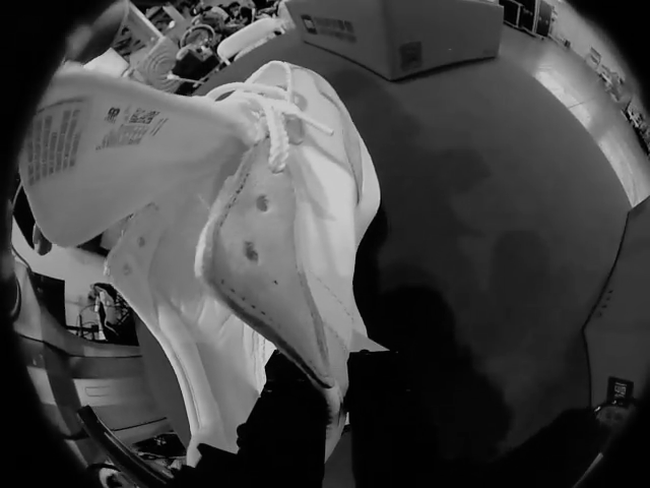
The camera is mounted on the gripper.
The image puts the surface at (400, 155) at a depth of 20.2 centimeters.
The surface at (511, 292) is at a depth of 14.5 centimeters.
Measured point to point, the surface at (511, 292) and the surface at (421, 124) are 20.3 centimeters apart.
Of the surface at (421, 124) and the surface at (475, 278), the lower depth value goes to the surface at (475, 278).
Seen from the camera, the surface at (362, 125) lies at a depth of 22.3 centimeters.
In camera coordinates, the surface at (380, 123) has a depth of 21.8 centimeters.
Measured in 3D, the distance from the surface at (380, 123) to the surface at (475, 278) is 19.7 centimeters.
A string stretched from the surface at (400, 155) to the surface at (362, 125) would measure 6.5 centimeters.
